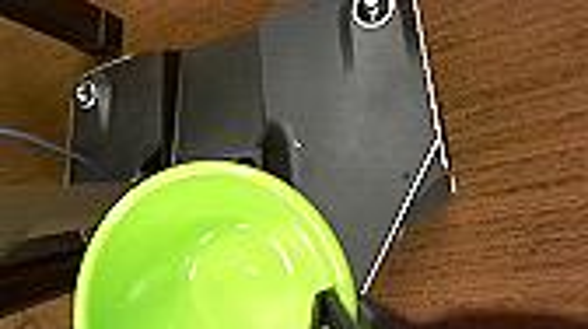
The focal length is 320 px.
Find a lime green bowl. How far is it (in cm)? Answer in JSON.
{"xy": [215, 253], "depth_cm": 16.7}
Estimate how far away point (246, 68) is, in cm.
54.0
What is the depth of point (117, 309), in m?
0.144
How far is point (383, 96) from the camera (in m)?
0.416
